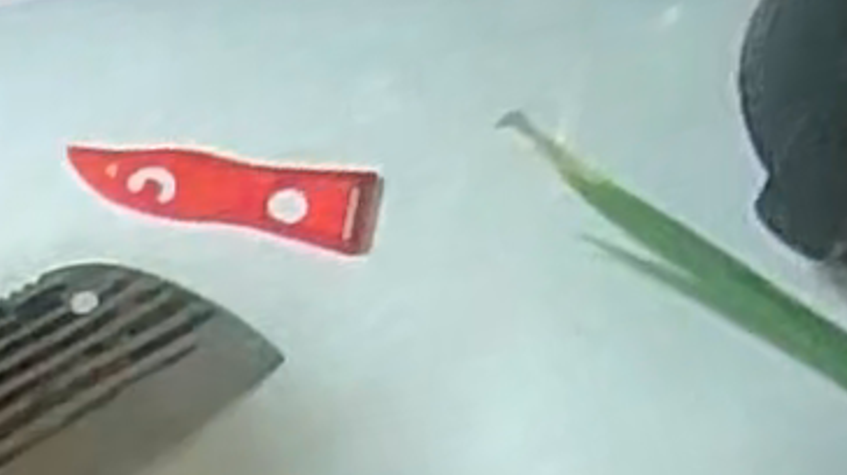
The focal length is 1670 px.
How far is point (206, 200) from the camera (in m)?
0.561
